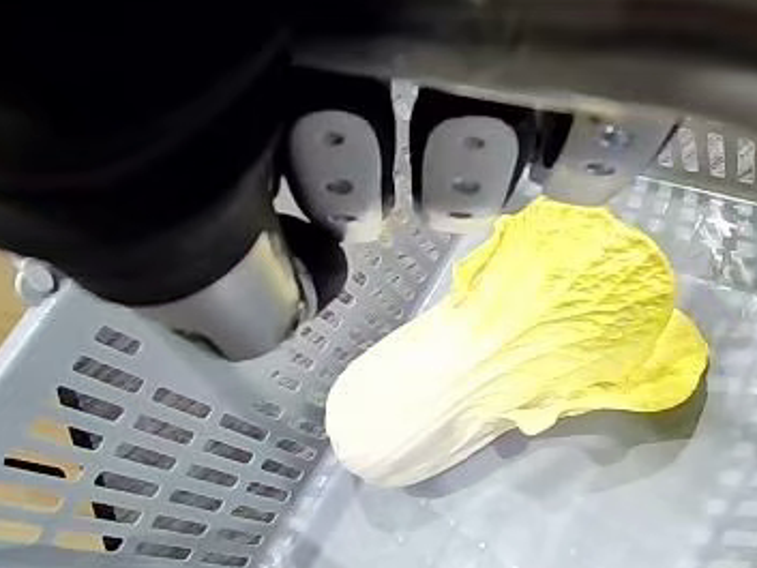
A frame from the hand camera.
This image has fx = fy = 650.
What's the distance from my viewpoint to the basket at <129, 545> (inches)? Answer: About 11.6 inches.
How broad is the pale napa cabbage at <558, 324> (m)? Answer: About 0.087 metres.
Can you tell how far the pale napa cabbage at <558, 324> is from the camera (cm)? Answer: About 28.2 centimetres.
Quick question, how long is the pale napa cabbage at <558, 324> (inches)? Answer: About 6.2 inches.
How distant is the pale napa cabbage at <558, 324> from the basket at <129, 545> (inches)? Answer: About 8.5 inches.
